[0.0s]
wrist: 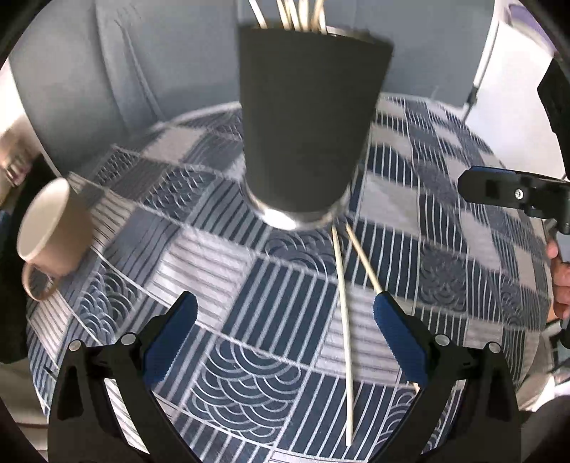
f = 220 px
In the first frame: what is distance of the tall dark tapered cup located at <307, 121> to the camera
0.120 meters.
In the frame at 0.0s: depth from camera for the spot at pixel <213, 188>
0.224 meters.
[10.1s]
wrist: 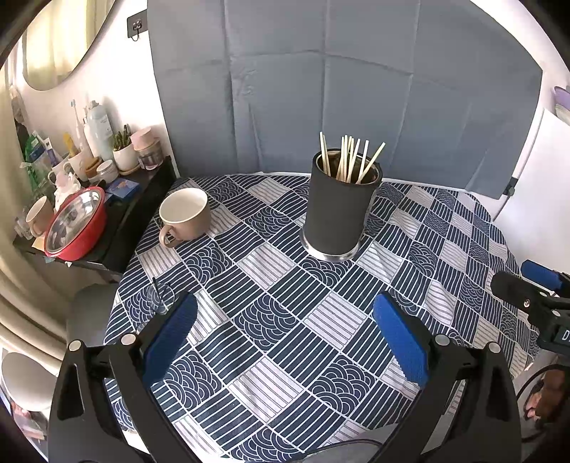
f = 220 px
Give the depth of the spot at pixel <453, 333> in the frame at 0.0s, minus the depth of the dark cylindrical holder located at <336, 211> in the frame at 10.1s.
-0.161 meters.
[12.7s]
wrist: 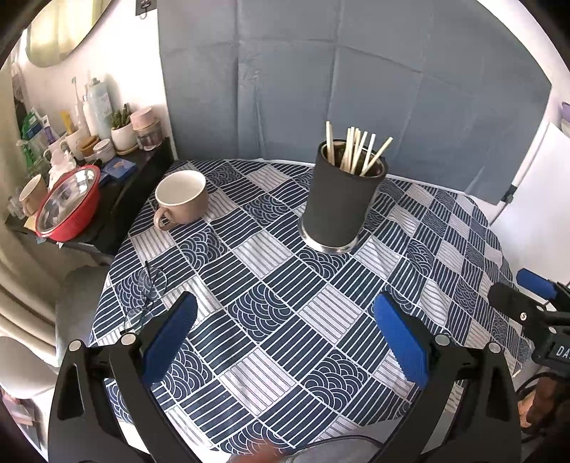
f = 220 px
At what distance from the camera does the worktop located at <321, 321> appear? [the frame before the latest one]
0.309 meters.
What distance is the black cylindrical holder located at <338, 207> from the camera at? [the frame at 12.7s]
0.307 meters.
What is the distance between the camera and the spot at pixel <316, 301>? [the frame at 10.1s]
0.332 meters.
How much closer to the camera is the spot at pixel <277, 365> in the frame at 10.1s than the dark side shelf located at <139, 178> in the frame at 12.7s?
0.125 meters.
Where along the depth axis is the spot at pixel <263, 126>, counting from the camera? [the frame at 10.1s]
0.464 meters.
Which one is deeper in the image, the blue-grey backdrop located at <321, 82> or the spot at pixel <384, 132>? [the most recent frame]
The spot at pixel <384, 132>.
